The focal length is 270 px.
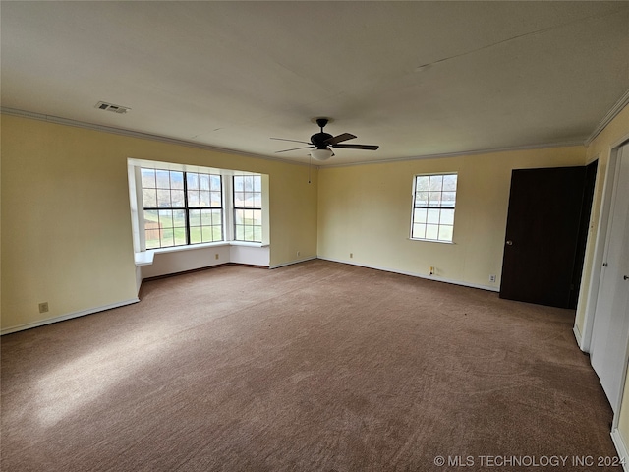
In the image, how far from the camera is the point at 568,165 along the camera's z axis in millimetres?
3857

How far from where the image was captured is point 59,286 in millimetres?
3180

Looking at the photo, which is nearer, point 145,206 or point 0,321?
point 0,321

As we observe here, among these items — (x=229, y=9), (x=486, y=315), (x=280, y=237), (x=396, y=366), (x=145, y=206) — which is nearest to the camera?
(x=229, y=9)

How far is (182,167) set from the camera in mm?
4625

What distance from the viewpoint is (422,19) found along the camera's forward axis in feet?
4.30

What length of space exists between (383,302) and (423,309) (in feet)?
1.82

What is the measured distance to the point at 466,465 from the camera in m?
1.54

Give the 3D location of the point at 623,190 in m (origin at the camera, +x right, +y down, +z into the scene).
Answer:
(2.60, -0.38, 2.23)

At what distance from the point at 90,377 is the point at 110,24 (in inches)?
102

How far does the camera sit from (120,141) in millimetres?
3506

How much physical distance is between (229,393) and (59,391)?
1326 mm

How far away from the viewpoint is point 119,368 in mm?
2363

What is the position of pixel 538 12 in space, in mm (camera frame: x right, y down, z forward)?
(1050, -1050, 1247)

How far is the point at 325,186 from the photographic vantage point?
662cm

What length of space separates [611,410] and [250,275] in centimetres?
487

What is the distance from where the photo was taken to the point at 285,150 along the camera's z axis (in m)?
4.69

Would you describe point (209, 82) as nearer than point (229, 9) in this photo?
No

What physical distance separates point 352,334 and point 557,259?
3267mm

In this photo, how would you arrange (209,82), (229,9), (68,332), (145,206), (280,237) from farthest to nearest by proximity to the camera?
1. (280,237)
2. (145,206)
3. (68,332)
4. (209,82)
5. (229,9)

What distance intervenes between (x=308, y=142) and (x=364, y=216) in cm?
262

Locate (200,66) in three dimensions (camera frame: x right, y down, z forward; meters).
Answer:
(-0.78, -1.16, 1.81)
